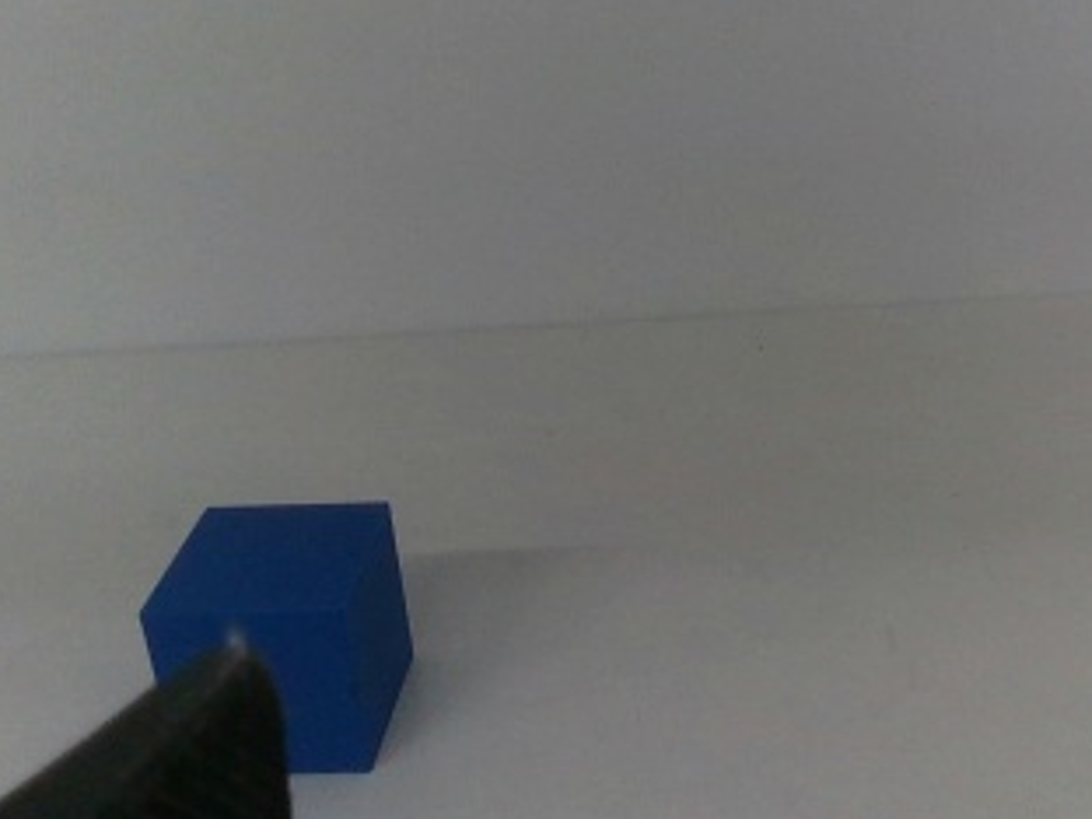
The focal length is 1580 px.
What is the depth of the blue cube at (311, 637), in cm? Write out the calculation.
Actual size ≈ 7.1 cm
Edges: (145, 643), (411, 635)
Size in the image = sqrt((411 - 145)^2 + (643 - 635)^2) = 266 px
Distance from the camera = focal length * actual size / size in the image = 1580 * 7.1 / 266 = 42.2 cm
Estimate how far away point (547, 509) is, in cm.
52.4
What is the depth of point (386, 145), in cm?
63.5
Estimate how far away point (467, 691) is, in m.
0.436
